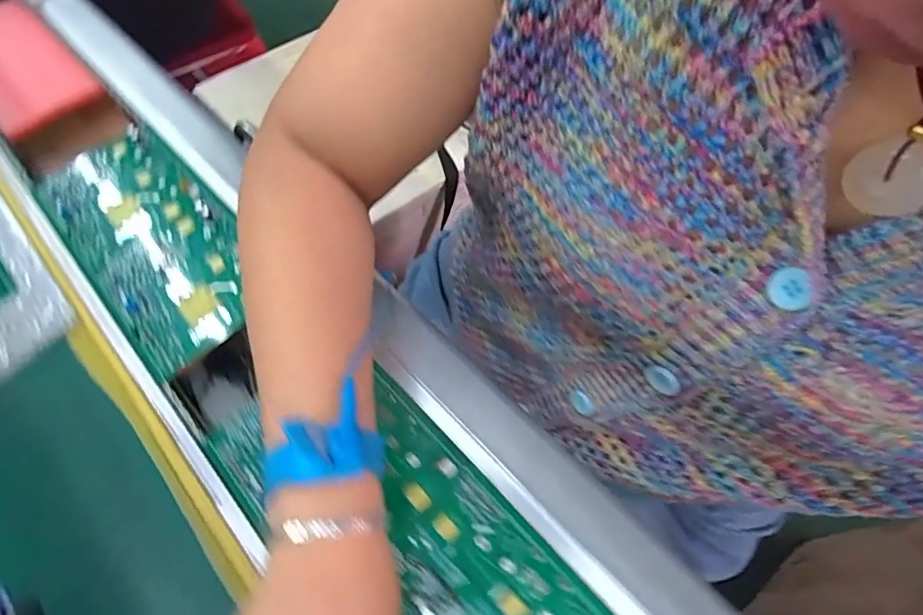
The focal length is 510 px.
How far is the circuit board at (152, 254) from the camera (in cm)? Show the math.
Opposite edges: (91, 149), (222, 342)
True size ≈ 20.0 cm
Size in pixels = sqrt((222 - 91)^2 + (342 - 149)^2) = 233 px
Depth = focal length * true size / size in pixels = 510 * 20.0 / 233 = 43.8 cm
